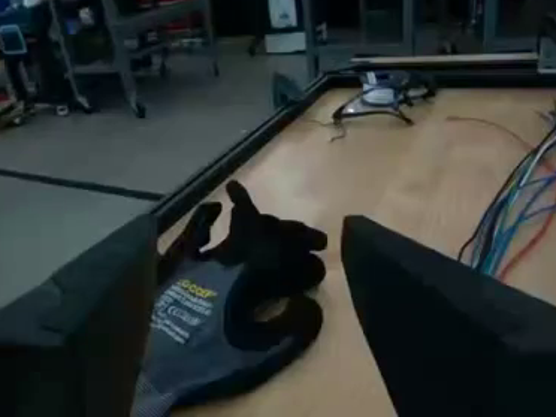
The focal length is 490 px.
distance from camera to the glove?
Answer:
The depth is 287mm.
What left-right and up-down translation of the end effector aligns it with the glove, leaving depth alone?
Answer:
Move the gripper 6mm to the left and 154mm down.
